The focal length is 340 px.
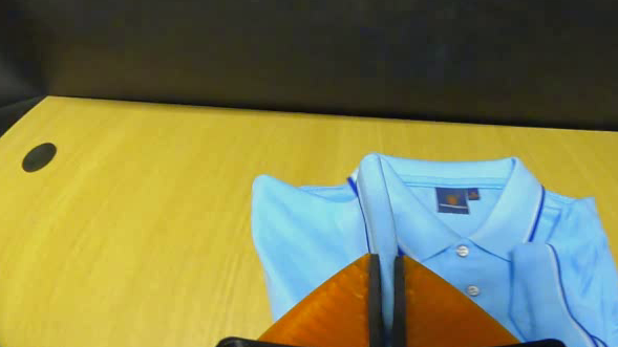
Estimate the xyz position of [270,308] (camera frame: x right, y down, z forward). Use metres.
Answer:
(-0.028, 0.094, 0.190)

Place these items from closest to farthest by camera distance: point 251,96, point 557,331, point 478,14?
1. point 557,331
2. point 478,14
3. point 251,96

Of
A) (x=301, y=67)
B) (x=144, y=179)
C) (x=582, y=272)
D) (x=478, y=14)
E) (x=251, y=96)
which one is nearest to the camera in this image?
(x=582, y=272)

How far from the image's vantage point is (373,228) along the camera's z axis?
0.667 feet

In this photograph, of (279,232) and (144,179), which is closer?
(279,232)

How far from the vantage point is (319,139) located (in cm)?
31.7

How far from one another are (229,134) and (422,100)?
0.20 metres

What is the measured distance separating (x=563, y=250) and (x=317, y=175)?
206 mm

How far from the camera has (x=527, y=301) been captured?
16.1cm

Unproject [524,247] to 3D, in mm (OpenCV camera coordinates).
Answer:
(141, 64, 190)

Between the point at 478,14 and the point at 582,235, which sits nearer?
the point at 582,235

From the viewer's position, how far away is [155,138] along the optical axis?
0.33 metres

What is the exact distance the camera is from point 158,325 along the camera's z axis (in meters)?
0.18

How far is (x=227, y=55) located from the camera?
1.011ft

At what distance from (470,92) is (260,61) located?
0.707ft

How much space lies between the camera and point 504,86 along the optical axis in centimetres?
28.7

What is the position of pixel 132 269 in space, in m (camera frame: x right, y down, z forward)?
(-0.132, 0.082, 0.211)

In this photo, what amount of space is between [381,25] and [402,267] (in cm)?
23.2

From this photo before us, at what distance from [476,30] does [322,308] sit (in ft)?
0.93

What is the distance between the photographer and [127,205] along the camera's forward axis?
25.8cm

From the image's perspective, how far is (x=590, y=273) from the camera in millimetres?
162

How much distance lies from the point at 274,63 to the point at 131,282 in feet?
0.83
